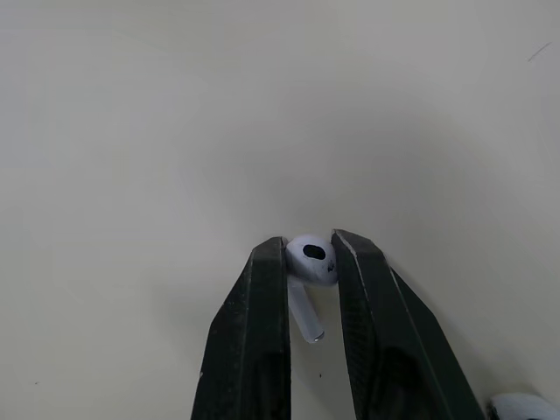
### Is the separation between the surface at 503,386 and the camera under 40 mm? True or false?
false

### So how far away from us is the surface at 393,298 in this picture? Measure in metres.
The range from the camera to the surface at 393,298 is 0.067 m.

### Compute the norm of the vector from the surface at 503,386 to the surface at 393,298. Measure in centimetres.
Measured in 3D, the distance from the surface at 503,386 to the surface at 393,298 is 6.0 cm.

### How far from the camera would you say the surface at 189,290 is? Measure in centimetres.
Along the camera's viewing axis, the surface at 189,290 is 10.1 cm out.

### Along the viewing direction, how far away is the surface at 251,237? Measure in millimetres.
Seen from the camera, the surface at 251,237 lies at a depth of 104 mm.

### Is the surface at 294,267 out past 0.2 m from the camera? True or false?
false

